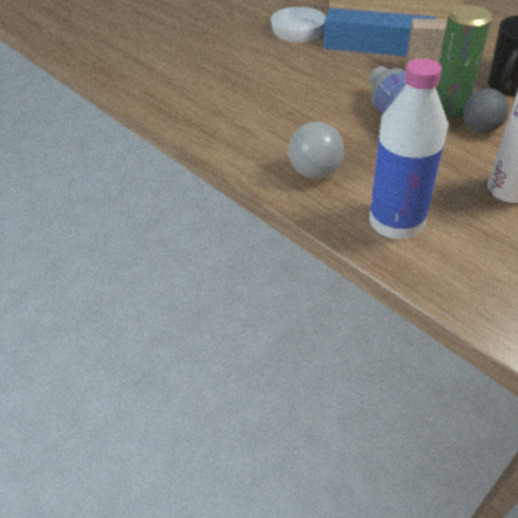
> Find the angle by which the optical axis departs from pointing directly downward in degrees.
~43 deg.
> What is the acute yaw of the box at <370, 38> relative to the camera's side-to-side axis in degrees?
~15 deg.
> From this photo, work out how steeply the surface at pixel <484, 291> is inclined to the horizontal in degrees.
~0 deg.
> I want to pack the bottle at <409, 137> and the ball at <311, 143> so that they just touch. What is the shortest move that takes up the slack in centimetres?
~5.9 cm.
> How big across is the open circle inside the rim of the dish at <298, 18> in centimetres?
~9.1 cm.
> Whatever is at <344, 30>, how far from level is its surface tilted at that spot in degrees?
~90 deg.
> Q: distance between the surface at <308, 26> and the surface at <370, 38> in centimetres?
~13.5 cm.
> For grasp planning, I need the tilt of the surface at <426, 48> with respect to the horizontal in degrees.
~90 deg.
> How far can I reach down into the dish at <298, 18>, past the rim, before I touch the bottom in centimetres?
~1.7 cm.
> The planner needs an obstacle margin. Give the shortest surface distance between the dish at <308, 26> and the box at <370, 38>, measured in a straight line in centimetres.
~0.9 cm.
